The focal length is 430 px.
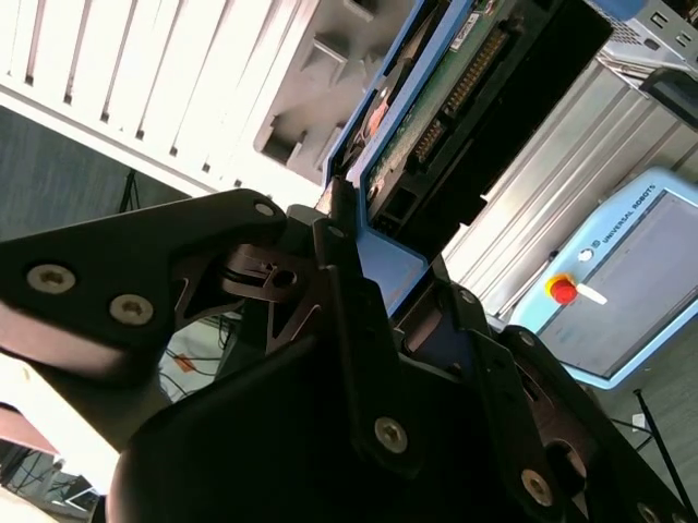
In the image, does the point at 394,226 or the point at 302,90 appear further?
the point at 302,90

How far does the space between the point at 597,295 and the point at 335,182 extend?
51.8 centimetres

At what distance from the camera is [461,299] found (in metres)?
0.12

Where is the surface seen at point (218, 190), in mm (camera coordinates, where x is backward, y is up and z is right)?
(-517, 83, -155)

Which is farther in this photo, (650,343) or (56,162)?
(56,162)

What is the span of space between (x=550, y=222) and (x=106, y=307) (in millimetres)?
555

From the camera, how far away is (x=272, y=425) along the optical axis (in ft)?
0.21

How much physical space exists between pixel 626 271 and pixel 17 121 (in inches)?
63.45

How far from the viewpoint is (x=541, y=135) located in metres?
0.48

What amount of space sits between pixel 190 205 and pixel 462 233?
0.48 metres

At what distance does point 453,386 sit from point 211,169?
0.47 metres

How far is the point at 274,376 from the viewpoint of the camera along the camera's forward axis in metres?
0.07

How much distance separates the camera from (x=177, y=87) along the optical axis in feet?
1.50

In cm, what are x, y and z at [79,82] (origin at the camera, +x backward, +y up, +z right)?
(-45.4, 18.8, -28.6)

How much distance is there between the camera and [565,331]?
1.909 feet

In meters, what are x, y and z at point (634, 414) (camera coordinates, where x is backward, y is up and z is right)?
(-1.962, -0.716, 1.316)

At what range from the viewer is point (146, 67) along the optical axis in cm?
44.6

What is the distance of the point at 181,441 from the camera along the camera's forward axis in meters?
0.06

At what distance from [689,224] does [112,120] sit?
2.215ft

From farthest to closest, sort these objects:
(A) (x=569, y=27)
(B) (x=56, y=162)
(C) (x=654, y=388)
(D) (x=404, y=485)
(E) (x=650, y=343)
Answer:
(C) (x=654, y=388) → (B) (x=56, y=162) → (E) (x=650, y=343) → (A) (x=569, y=27) → (D) (x=404, y=485)

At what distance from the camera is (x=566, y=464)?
98 mm

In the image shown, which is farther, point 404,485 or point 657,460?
point 657,460

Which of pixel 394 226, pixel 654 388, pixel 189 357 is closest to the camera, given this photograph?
pixel 394 226
